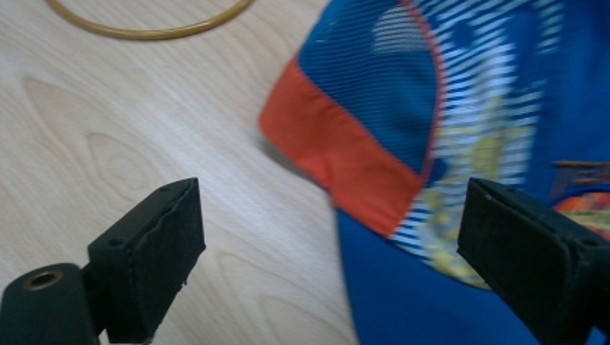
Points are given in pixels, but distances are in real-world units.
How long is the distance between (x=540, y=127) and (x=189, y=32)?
20.0cm

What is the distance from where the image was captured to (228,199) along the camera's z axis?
0.527 feet

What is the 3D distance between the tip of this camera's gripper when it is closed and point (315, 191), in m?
0.055

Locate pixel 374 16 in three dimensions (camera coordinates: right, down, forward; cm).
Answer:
(3.0, -6.7, 13.3)

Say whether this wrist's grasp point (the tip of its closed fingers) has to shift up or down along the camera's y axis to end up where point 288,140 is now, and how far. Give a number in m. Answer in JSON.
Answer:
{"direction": "up", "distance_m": 0.023}

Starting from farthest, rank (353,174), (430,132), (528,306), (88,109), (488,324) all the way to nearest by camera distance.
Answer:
1. (88,109)
2. (353,174)
3. (430,132)
4. (488,324)
5. (528,306)

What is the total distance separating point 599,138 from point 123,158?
0.203 metres

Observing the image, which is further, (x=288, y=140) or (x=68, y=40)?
(x=68, y=40)

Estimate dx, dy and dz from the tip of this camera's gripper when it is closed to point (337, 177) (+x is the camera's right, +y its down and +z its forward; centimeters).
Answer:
(0.8, -0.4, 4.3)

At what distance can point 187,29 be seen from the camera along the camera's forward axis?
0.203m

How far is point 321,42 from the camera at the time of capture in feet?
0.462

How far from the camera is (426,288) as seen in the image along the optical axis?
129mm

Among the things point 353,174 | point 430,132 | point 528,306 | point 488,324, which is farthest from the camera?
point 353,174

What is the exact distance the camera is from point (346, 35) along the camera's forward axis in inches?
5.40

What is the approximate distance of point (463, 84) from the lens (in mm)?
125

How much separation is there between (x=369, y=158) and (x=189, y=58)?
13.3 centimetres

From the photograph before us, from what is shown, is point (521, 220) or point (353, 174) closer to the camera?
point (521, 220)

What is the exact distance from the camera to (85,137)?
0.551 ft

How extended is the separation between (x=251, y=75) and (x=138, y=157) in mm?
82

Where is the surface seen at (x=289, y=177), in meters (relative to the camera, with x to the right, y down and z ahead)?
(-0.008, 0.003, 0.169)

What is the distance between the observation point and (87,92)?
7.08 inches

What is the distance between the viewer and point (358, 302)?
13.9 centimetres

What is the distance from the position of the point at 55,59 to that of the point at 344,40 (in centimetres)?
17.5

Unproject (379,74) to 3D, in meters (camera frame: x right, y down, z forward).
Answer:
(0.033, -0.044, 0.138)

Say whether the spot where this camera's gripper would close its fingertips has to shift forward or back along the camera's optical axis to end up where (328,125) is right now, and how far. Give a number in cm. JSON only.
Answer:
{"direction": "forward", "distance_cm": 3.8}

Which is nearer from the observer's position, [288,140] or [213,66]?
[288,140]
